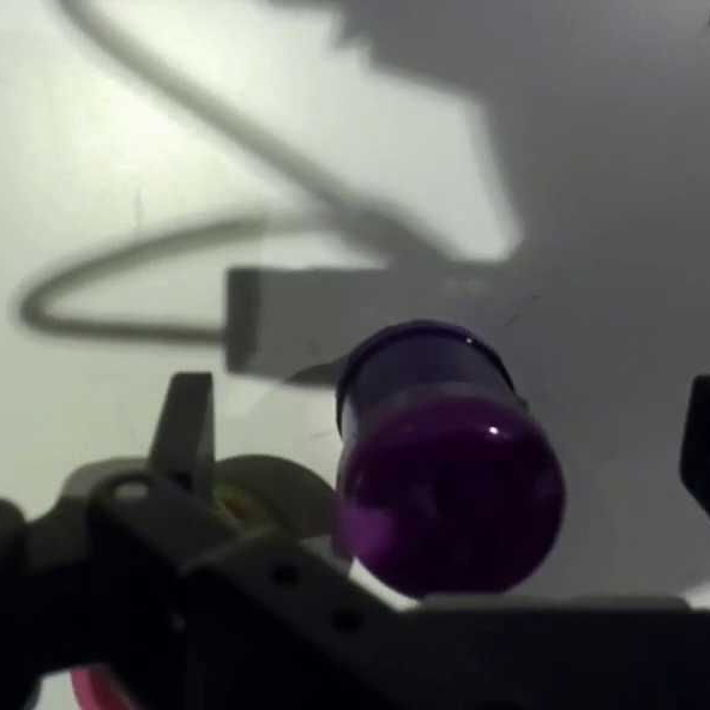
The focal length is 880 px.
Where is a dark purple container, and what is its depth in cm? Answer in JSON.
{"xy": [457, 495], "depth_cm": 17.2}
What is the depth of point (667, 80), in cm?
20.6
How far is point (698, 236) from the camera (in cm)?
21.5
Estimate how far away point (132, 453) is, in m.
0.237
